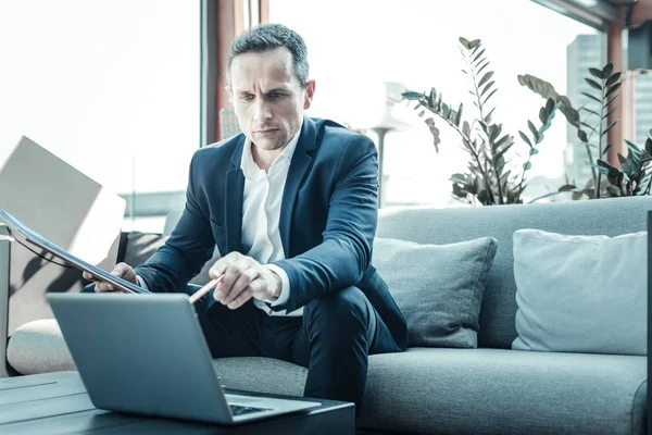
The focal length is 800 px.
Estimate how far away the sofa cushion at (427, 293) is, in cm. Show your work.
Endpoints: (372, 260), (493, 260)
Actual size ≈ 32.5 cm
Size in the image = 493 − 372 = 121 px
Depth = focal length × actual size ÷ size in the image = 800 × 32.5 ÷ 121 = 214.9 cm
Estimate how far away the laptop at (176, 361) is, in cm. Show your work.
Endpoints: (47, 296), (320, 404)
Actual size ≈ 35.9 cm
Size in the image = √((320 − 47)² + (404 − 296)²) = 294 px
Depth = focal length × actual size ÷ size in the image = 800 × 35.9 ÷ 294 = 97.7 cm
